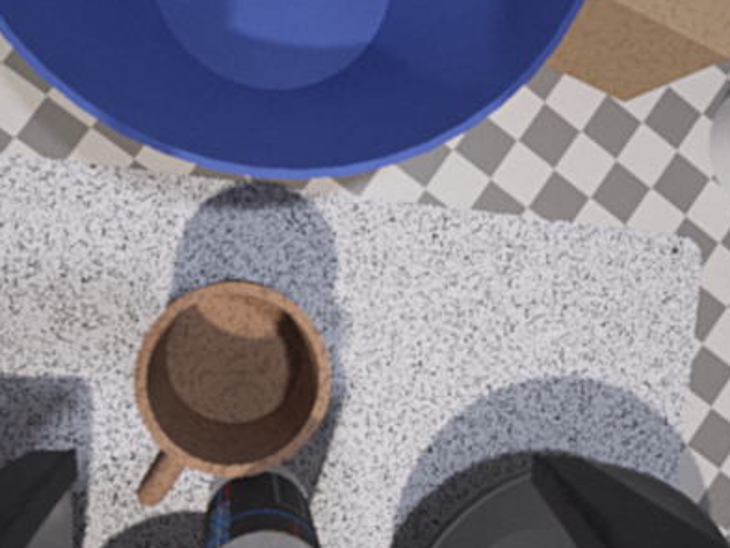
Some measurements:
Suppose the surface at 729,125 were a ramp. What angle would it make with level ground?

Approximately 90 degrees.

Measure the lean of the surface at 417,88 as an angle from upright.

Approximately 30 degrees.

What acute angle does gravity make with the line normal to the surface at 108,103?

Approximately 63 degrees.

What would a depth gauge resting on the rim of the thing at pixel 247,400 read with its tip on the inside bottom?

Approximately 5.8 cm.

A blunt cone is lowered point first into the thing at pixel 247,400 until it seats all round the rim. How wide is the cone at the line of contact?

Approximately 6.3 cm.

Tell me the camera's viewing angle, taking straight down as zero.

Approximately 12 degrees.

